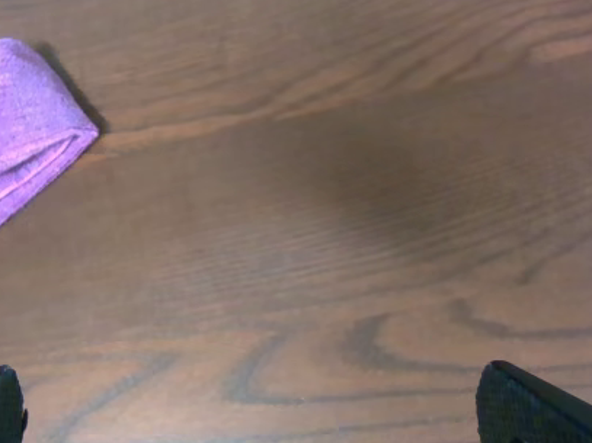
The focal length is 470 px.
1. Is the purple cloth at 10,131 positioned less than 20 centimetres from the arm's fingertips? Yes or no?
no
